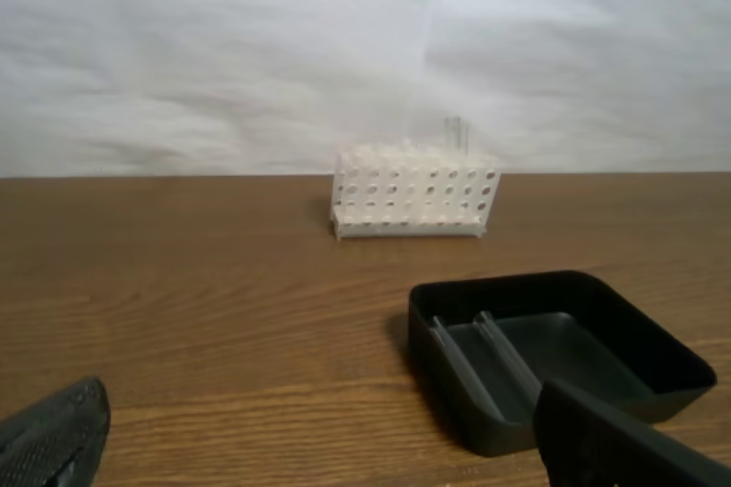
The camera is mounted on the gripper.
From the end effector fingertips to the rack at pixel (414, 194) it is 41 cm.
Laterally, the tray at pixel (653, 363) lies away from the gripper tips by 24 cm to the right.
